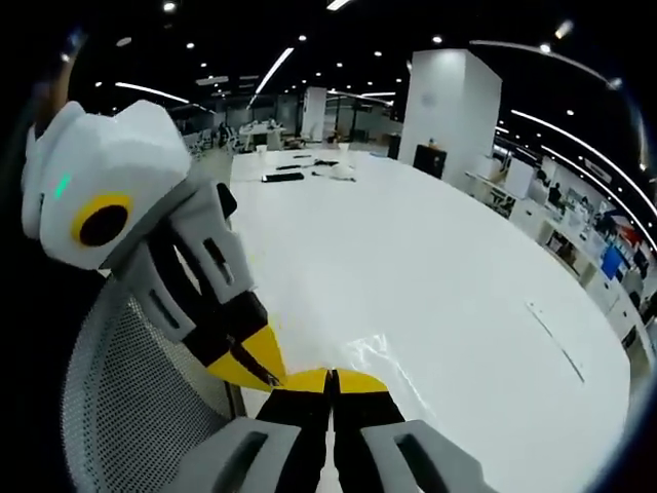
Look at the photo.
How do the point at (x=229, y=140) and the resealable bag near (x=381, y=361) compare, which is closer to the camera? resealable bag near (x=381, y=361)
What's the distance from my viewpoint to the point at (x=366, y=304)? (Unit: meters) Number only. 0.334
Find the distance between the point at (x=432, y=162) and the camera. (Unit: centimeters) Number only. 210.6
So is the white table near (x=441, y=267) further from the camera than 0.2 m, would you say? yes
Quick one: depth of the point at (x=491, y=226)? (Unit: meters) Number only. 0.698
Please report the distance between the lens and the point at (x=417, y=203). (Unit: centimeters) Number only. 73.5
